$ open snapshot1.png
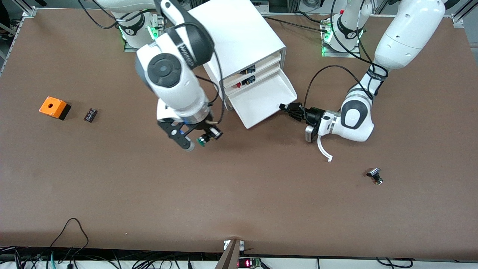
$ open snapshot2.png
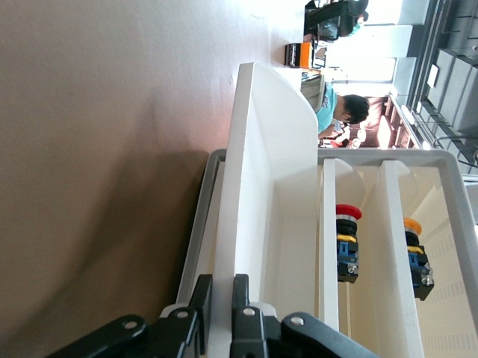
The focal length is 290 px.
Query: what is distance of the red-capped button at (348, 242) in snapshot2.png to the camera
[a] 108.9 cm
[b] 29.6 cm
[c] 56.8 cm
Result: b
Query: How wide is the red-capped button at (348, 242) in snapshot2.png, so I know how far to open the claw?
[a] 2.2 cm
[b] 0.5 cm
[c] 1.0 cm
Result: a
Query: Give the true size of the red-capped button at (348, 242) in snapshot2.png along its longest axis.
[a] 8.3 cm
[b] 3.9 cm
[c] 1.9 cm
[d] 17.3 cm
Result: a
